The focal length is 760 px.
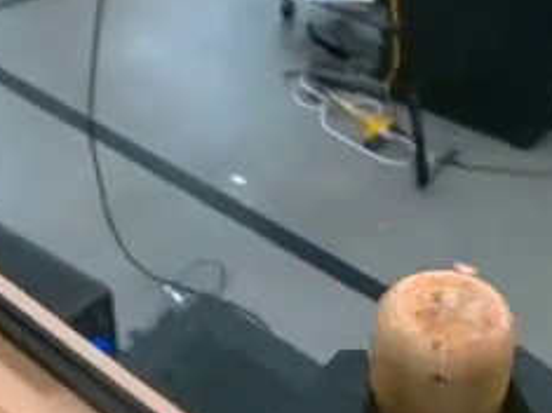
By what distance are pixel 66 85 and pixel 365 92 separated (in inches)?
40.64

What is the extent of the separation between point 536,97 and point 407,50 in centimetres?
44.9

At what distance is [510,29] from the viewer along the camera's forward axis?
2.29m

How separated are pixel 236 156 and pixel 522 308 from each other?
39.70 inches

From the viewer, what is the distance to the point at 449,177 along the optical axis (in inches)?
91.96

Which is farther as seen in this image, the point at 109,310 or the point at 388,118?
the point at 388,118

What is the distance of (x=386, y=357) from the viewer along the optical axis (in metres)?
0.09

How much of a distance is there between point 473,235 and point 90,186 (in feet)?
3.63

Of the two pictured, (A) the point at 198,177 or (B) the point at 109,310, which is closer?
(B) the point at 109,310

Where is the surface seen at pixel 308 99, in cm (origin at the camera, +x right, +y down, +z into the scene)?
(12.3, -37.4, 270.7)

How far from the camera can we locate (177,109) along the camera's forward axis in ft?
8.68

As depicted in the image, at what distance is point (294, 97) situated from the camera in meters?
2.73

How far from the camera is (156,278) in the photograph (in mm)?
1953

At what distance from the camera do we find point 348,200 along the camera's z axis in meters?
2.24

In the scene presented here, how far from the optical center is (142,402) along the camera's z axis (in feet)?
1.82

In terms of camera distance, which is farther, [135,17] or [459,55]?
[135,17]

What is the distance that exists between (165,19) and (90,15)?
0.989ft

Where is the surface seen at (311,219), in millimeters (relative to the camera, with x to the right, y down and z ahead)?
(105, 38, 2161)

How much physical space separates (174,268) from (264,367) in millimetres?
1196

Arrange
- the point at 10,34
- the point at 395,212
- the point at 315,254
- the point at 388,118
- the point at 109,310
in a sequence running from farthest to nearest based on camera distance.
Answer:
the point at 10,34 > the point at 388,118 > the point at 395,212 > the point at 315,254 > the point at 109,310

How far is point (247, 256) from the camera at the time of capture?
202.6cm

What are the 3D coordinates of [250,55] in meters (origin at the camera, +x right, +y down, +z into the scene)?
(-0.090, -0.579, 2.985)

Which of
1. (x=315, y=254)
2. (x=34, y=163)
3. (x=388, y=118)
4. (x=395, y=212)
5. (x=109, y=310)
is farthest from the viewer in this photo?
(x=388, y=118)
